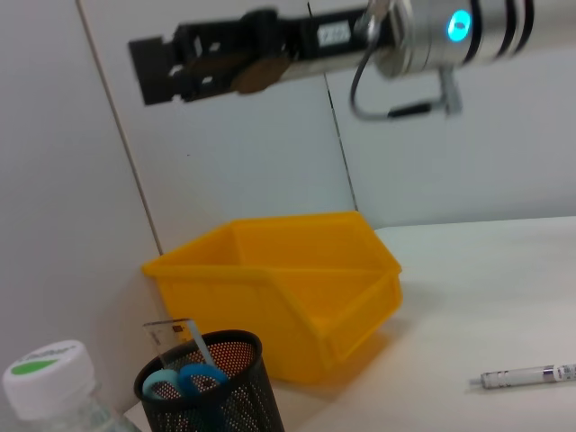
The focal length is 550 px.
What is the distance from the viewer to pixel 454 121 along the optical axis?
2.566 ft

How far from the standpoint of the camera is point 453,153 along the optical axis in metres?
0.799

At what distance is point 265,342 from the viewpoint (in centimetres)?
49.4

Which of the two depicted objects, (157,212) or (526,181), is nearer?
(157,212)

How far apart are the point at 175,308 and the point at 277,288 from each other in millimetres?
166

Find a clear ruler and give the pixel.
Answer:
[175,336]

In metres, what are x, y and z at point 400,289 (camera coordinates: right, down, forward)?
(0.115, 0.069, 0.535)

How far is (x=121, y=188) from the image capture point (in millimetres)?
559

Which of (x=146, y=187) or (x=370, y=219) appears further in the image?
(x=370, y=219)

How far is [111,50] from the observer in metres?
0.560

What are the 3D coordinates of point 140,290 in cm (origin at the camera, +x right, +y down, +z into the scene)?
(-14.6, 7.4, 56.9)

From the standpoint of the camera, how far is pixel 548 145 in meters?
0.727

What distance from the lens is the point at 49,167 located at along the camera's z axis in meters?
0.501

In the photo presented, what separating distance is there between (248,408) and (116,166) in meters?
0.316

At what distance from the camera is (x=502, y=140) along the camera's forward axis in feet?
2.480

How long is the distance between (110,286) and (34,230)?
0.092 metres

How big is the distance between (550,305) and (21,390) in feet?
1.521

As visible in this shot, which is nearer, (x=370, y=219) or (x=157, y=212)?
(x=157, y=212)
